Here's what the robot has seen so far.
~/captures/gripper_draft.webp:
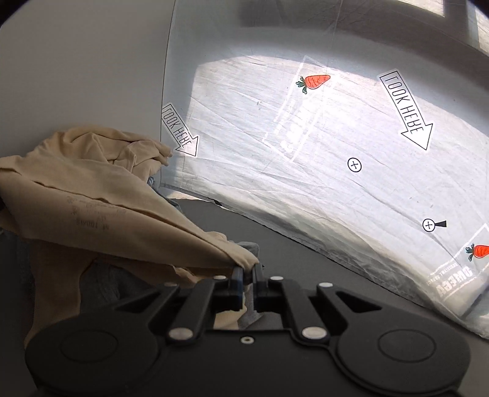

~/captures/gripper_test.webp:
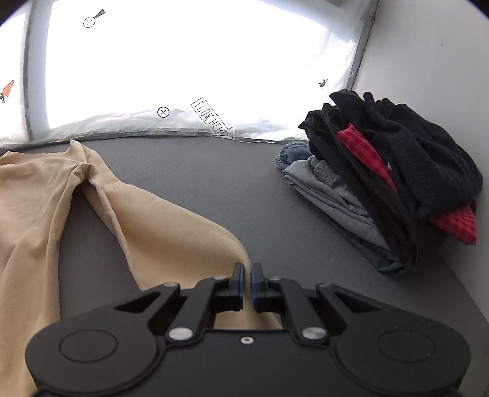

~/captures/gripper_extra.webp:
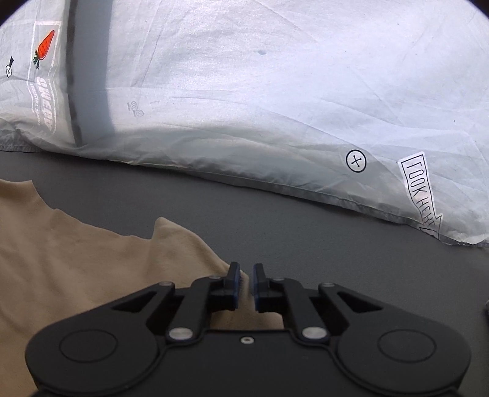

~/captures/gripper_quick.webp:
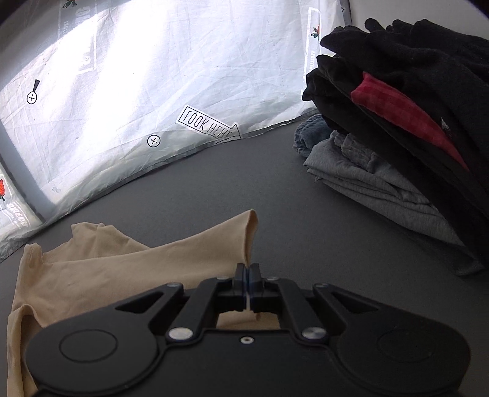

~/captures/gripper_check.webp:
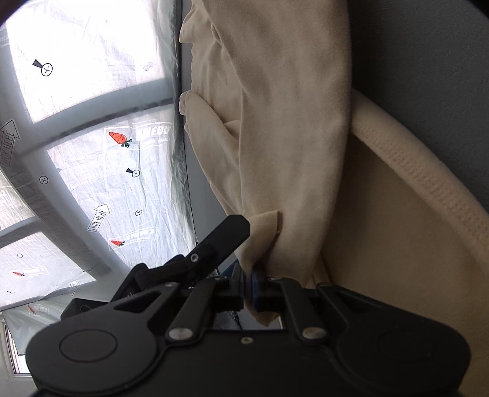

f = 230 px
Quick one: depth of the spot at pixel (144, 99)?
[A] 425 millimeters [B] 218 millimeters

A

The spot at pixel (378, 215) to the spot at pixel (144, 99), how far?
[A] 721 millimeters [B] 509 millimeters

B

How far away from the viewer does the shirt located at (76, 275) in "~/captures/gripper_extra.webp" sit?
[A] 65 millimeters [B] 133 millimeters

B

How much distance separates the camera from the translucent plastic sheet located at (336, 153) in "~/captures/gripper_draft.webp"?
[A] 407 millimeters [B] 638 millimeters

A

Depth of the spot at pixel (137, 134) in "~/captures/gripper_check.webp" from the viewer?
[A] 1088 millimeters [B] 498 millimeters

B

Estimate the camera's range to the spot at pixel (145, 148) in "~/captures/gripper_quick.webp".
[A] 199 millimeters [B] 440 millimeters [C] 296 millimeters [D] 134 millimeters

B

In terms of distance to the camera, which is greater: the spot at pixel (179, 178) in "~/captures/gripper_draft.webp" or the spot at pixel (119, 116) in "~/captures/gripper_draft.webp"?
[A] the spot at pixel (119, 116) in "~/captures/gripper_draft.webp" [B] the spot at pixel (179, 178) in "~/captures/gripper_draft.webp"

B

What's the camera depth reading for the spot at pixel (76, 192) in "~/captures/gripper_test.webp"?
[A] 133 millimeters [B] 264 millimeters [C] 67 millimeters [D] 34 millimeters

B

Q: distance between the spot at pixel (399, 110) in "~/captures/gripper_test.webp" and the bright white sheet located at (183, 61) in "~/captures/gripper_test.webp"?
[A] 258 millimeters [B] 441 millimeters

B

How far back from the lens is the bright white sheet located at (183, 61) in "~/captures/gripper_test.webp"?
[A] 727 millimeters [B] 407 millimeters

B

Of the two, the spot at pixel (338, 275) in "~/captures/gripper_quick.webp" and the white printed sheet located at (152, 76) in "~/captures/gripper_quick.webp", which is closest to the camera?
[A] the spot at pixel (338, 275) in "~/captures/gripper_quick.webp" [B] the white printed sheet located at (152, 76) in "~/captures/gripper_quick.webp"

A

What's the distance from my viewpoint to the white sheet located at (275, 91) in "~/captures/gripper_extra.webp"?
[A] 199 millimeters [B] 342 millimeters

A

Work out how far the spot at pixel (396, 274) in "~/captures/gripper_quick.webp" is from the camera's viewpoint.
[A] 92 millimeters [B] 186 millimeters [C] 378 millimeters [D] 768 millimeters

B

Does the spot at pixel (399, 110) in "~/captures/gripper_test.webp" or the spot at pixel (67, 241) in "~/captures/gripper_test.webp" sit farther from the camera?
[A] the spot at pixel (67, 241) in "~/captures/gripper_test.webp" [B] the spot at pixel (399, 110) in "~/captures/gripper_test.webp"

B

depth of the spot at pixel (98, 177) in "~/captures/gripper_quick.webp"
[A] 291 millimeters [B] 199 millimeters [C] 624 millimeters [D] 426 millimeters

D

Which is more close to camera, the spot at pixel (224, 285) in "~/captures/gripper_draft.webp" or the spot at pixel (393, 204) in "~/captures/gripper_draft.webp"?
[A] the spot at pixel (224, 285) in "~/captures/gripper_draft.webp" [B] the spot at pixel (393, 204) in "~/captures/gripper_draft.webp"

A

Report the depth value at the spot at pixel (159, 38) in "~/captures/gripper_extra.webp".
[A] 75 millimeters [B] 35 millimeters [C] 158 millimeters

C

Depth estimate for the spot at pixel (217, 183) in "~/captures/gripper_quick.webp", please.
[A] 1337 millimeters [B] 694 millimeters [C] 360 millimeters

C

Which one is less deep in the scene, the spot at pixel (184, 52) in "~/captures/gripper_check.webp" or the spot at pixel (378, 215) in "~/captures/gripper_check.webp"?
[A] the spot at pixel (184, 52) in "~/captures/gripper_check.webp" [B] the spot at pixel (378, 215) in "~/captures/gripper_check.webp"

B

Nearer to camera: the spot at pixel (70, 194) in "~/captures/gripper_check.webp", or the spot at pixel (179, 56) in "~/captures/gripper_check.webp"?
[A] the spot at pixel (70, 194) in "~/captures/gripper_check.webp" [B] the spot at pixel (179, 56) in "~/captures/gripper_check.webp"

B

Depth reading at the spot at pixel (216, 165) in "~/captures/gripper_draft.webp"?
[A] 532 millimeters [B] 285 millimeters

A

